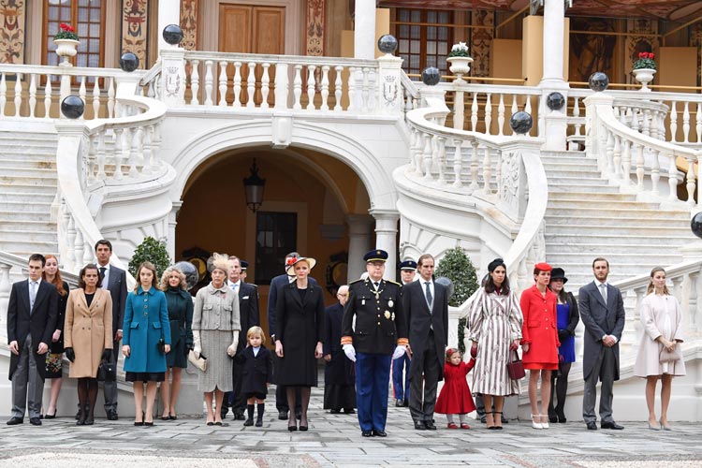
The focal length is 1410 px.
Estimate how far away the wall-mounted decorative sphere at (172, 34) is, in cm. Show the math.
Opposite edges: (162, 34), (183, 34)
Real size ≈ 31.0 cm
Size in pixels = 183 − 162 = 21 px
Distance = focal length × real size ÷ size in pixels = 1410 × 31.0 ÷ 21 = 2081.4 cm
